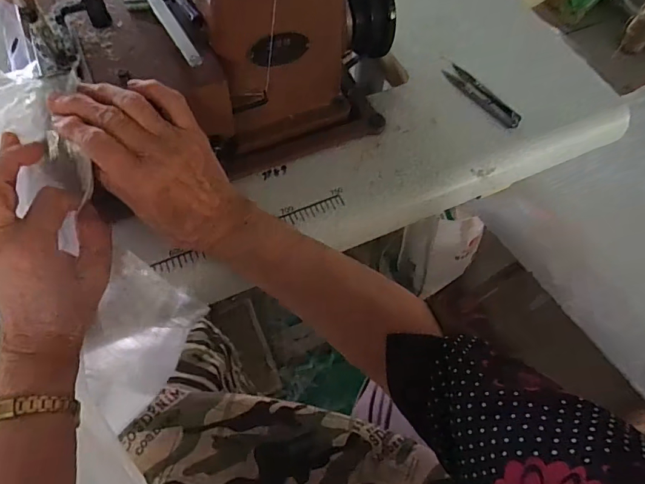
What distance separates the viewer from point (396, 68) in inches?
19.59

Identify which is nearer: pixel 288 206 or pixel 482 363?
pixel 482 363

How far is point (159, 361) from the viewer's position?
0.40m

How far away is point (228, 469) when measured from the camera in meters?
0.48

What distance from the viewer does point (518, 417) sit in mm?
247

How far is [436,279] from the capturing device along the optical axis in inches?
42.16

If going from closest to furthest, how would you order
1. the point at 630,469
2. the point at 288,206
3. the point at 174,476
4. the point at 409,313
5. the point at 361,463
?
the point at 630,469, the point at 409,313, the point at 288,206, the point at 174,476, the point at 361,463

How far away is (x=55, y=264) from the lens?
0.30m

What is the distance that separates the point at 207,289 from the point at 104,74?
187 mm

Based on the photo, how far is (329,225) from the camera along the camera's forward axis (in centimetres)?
40.0

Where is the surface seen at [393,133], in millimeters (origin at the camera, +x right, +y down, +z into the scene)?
(71, -109, 447)

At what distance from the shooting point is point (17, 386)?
295mm

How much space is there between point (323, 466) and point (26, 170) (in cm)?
41.1

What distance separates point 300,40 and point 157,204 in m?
0.18

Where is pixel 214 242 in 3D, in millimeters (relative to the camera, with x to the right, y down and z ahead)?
(-84, 0, 348)

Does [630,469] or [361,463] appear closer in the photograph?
[630,469]

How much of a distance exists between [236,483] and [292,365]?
513 mm

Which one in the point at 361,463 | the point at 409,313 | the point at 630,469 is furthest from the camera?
the point at 361,463

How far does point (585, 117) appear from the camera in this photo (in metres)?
0.48

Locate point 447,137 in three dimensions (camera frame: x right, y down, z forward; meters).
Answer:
(0.127, -0.105, 0.451)

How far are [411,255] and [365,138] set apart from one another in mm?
655

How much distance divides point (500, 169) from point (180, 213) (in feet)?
1.02

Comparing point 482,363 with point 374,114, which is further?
point 374,114
